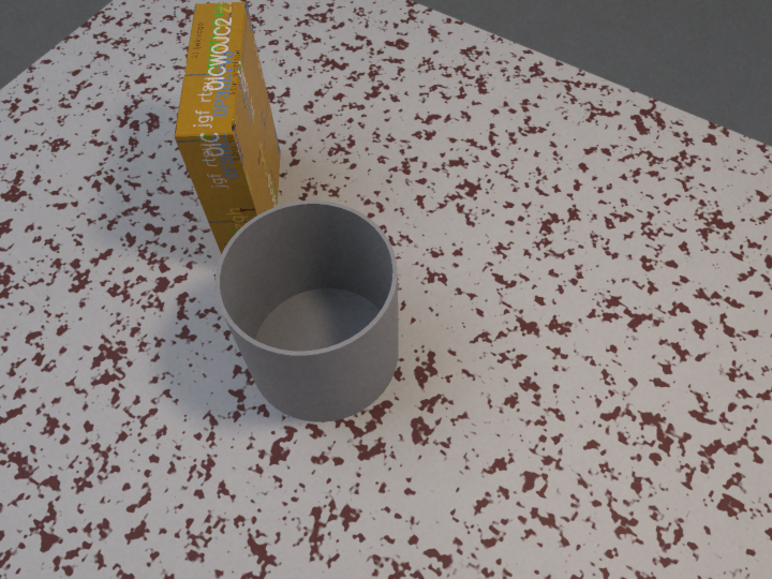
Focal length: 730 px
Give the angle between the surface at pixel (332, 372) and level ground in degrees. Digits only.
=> 90
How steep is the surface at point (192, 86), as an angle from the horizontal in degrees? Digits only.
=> 0
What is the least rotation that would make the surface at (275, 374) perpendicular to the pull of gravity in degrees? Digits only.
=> 90
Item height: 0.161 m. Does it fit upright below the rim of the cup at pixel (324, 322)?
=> no
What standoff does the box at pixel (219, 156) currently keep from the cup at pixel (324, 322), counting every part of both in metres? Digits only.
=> 0.023
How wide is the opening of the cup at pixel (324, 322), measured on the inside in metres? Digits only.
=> 0.090
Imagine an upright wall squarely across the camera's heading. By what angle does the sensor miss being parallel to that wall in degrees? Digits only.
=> 59
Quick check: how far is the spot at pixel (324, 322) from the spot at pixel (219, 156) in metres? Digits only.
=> 0.129
